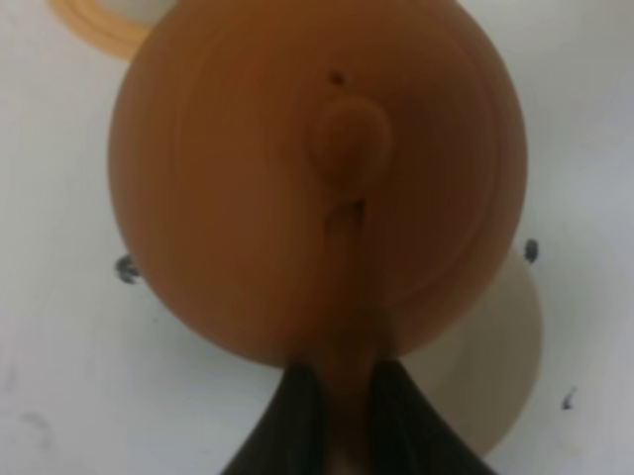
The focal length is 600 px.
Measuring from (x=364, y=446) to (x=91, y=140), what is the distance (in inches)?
5.31

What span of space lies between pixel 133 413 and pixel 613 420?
22.1 centimetres

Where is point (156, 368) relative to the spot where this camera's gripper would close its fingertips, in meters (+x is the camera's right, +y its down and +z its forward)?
(-0.058, 0.014, 0.086)

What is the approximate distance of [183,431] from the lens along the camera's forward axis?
21.2 centimetres

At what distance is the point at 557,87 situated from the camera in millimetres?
257

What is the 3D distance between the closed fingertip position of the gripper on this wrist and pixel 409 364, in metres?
0.120

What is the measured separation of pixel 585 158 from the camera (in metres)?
0.267

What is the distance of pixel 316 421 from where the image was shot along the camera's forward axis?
0.098m

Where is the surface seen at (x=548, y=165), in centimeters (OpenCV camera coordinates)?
(9.8, -3.1, 26.0)

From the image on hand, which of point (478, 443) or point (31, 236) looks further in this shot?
point (478, 443)

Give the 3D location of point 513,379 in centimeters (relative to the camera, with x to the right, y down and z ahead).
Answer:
(8.0, 5.8, 24.8)

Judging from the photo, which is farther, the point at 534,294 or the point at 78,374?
the point at 534,294

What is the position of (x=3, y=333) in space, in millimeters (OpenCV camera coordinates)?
(-97, 29, 188)

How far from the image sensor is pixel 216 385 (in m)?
0.214

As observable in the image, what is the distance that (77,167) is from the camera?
0.628ft

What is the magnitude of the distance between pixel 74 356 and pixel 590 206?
0.219m

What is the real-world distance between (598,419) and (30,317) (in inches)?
9.74

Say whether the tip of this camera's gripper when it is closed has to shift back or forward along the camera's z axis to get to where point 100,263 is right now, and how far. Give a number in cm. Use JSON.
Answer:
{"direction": "forward", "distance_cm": 7.6}

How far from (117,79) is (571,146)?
0.613 ft

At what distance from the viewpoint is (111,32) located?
7.38 inches

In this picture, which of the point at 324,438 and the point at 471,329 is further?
the point at 471,329

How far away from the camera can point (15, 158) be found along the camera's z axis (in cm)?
18.5

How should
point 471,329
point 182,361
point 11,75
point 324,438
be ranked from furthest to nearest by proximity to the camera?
1. point 471,329
2. point 182,361
3. point 11,75
4. point 324,438

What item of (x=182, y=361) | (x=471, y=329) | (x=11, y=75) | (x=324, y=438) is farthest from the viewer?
(x=471, y=329)

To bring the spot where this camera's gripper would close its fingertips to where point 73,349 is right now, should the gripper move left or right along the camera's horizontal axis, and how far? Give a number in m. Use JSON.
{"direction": "left", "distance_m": 0.081}

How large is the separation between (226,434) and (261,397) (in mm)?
18

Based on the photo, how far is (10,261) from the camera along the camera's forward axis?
18.7 cm
